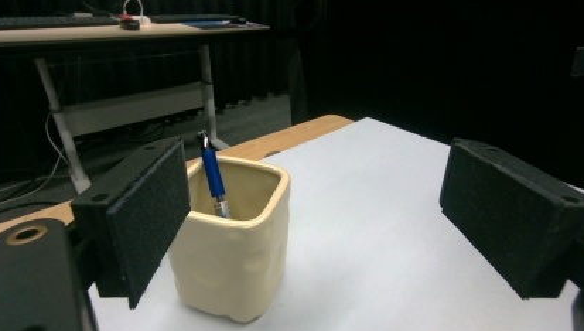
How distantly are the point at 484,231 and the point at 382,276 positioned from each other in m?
0.245

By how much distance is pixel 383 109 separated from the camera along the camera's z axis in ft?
3.796

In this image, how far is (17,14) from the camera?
4.432 feet

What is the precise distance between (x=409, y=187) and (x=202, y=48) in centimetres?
157.0

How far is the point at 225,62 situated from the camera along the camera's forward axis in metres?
2.328

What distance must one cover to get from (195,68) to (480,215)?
231.5cm

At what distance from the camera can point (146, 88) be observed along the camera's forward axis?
1.950 m

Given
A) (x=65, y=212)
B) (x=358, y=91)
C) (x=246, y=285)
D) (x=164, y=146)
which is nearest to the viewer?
(x=164, y=146)

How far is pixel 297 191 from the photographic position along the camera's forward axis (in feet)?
1.366

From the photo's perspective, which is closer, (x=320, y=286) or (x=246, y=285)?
(x=246, y=285)

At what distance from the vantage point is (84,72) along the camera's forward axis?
5.440 ft

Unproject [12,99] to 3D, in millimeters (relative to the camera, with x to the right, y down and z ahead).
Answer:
(-1140, -268, 1247)

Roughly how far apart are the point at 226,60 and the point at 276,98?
631mm

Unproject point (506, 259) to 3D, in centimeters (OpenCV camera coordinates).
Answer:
(4.7, 2.0, 6.6)

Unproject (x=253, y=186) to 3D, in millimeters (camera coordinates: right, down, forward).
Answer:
(-33, 18, 268)

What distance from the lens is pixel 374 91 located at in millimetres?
1181

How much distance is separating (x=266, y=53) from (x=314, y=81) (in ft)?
4.048

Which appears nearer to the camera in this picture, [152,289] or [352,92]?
[152,289]

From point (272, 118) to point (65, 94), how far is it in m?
1.282

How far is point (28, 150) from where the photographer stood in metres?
1.358

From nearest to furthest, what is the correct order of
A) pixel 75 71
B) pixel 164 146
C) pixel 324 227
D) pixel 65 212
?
pixel 164 146 < pixel 324 227 < pixel 65 212 < pixel 75 71

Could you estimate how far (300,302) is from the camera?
268 mm

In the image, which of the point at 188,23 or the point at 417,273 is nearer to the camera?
the point at 417,273
